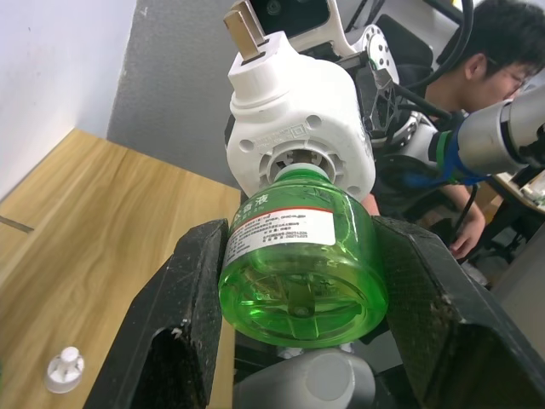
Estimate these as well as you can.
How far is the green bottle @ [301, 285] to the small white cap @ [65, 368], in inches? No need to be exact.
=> Around 11 in.
